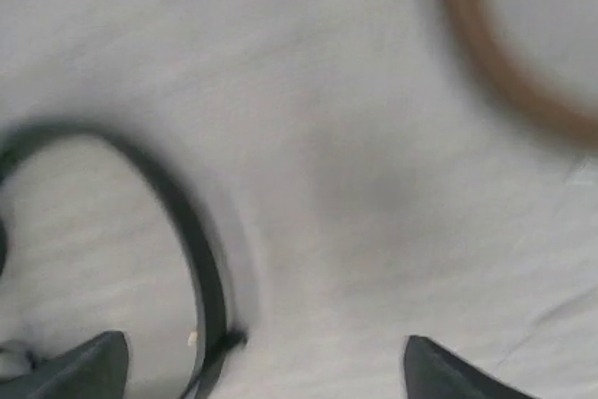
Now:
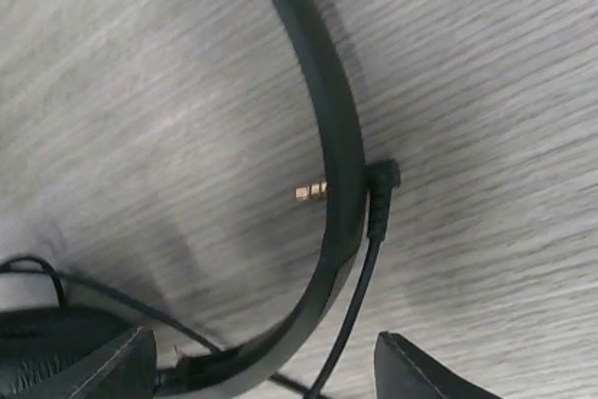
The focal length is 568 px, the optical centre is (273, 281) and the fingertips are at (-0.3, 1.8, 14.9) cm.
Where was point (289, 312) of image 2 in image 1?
[179, 396]
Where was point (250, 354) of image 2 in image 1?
out of view
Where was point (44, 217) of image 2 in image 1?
[35, 321]
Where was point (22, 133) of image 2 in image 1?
[36, 269]
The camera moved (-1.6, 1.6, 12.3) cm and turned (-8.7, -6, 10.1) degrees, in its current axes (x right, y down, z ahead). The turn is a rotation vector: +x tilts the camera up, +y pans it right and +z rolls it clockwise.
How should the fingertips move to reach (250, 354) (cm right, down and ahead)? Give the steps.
Same point in image 1: out of view, so can't triangulate
Depth ≈ 15.1 cm
Right of the camera = (x - centre x) * depth / focal length = (250 - 273) * 15.1 / 568 = -0.6 cm
Down from the camera = (y - centre y) * depth / focal length = (354 - 281) * 15.1 / 568 = 1.9 cm
From the fingertips = (right, down, depth) - fingertips = (-0.6, 1.9, 15.1) - (-0.3, 1.8, 14.9) = (-0.3, 0.1, 0.2) cm
Would the fingertips close on that exact spot? yes
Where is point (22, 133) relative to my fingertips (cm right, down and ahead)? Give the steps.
Same point in image 1: (36, 269)
Lens distortion: small
Without the rotation = (36, 269) rotated by (8.7, 6, -10.1) degrees = (95, 220)
Disparity in y = 220 - 133 = 87 px
Pixels from centre = 220 - 281 = -61 px
Depth = (focal length * move down - pixels from centre * move ahead) / disparity = (568 * 1.6 - (-61) * 12.3) / 87 = (908.8 - (-750.3)) / 87 = 1659.1 / 87 = 19.1 cm
Right of the camera = (x - centre x) * depth / focal length = (22 - 273) * 19.1 / 568 = -8.4 cm
Down from the camera = (y - centre y) * depth / focal length = (133 - 281) * 19.1 / 568 = -5.0 cm
From the fingertips = (right, down, depth) - fingertips = (-8.4, -5.0, 19.1) - (-0.3, 1.8, 14.9) = (-8.1, -6.8, 4.2) cm
Would the fingertips close on that exact spot? no
